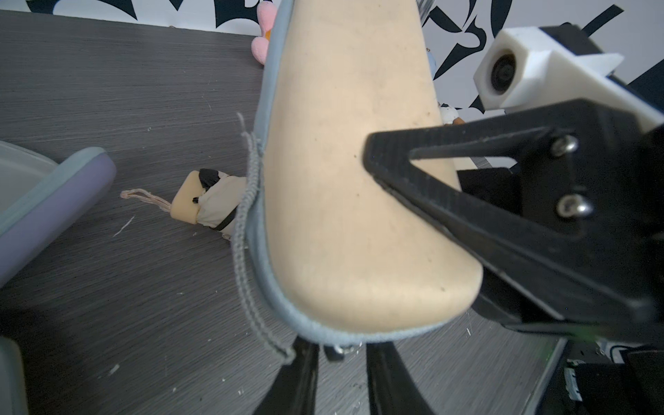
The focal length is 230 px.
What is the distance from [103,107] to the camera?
28.4 cm

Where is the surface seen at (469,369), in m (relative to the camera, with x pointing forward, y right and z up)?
(0.287, 0.162, -0.197)

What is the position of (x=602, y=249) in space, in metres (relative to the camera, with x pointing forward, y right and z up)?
(0.053, 0.061, -0.011)

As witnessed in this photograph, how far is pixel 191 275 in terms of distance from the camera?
229mm

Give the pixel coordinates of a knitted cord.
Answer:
(248, 201)

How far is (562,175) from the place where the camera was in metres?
0.067

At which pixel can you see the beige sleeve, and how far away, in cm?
(359, 179), 7.7 cm

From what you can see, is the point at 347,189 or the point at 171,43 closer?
the point at 347,189

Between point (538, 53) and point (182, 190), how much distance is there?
0.275m

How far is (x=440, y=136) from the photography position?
0.082 m

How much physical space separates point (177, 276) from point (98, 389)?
85 mm

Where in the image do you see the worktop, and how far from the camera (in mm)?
(107, 90), 297 mm

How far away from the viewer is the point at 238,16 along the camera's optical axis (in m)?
0.469

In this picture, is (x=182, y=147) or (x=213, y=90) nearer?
(x=182, y=147)

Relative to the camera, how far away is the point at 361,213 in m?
0.071

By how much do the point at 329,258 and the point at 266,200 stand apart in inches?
1.18

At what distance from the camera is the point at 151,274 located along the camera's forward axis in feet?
0.715

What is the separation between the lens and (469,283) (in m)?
0.068

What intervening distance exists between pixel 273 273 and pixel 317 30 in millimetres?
100

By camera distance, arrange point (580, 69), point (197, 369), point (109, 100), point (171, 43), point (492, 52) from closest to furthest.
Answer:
1. point (580, 69)
2. point (492, 52)
3. point (197, 369)
4. point (109, 100)
5. point (171, 43)
